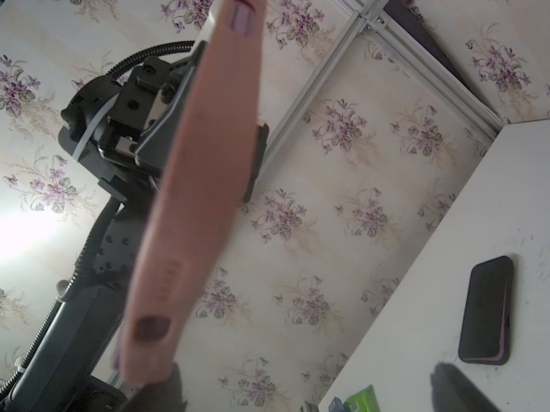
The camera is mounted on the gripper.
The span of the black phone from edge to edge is 6.4 cm.
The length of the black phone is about 14.7 cm.
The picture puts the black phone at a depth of 46.6 cm.
